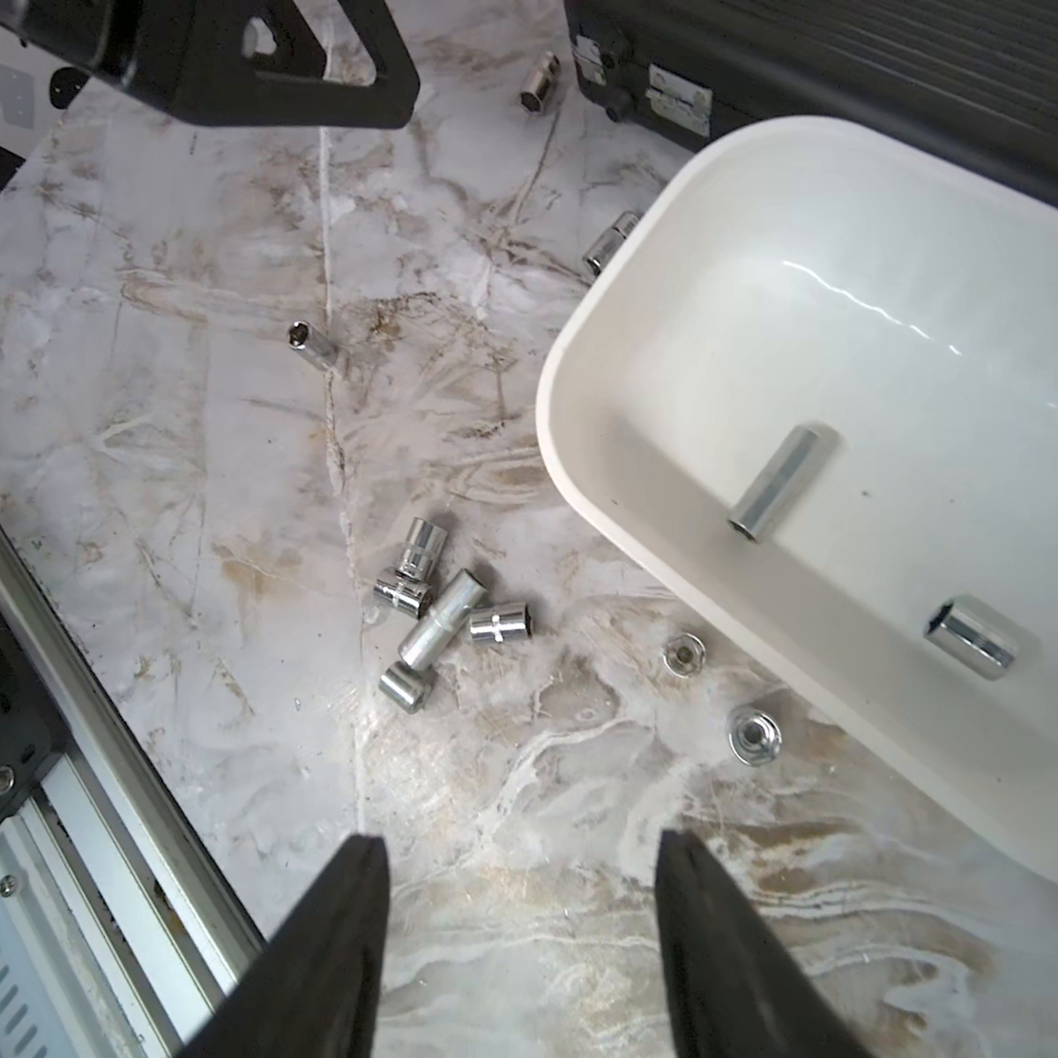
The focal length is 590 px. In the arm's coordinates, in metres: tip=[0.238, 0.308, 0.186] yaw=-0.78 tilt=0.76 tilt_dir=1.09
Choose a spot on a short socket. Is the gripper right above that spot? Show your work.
Short socket: pixel (498, 622)
Where the gripper would land: (635, 757)
Error right in the image ≈ -0.056 m
Error up in the image ≈ 0.052 m
Image right, in the arm's axes = (cos(yaw), sin(yaw)) = (cos(-0.78), sin(-0.78)) = (0.711, -0.703)
Image up, in the arm's axes = (-sin(yaw), cos(yaw)) = (0.703, 0.711)
Move = error right · image right + error up · image up = -0.056 · (0.711, -0.703) + 0.052 · (0.703, 0.711) = (-0.003, 0.076) m
Target = tip + move = (0.238, 0.308) + (-0.003, 0.076) = (0.235, 0.384) m
Length of the move = √((-0.003)² + 0.076²) = 0.076 m
Lined up (within 0.02 m)? 0.076 ≥ 0.02, so no
